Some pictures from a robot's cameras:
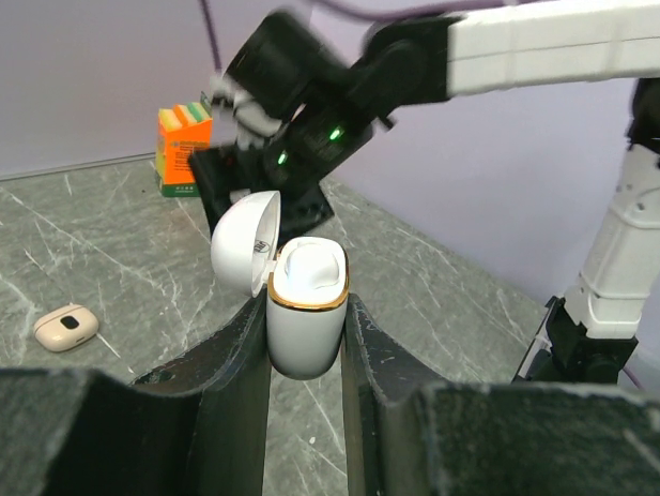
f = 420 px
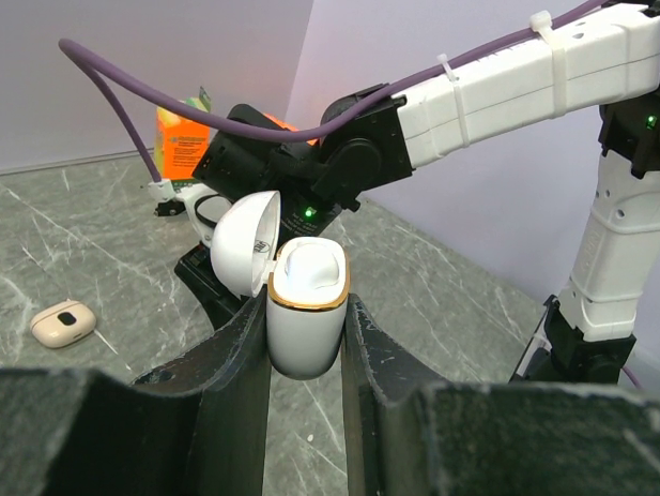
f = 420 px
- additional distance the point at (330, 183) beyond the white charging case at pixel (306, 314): 20.3 cm
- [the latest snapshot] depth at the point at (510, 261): 80.5 cm
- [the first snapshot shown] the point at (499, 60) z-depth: 28.8 cm
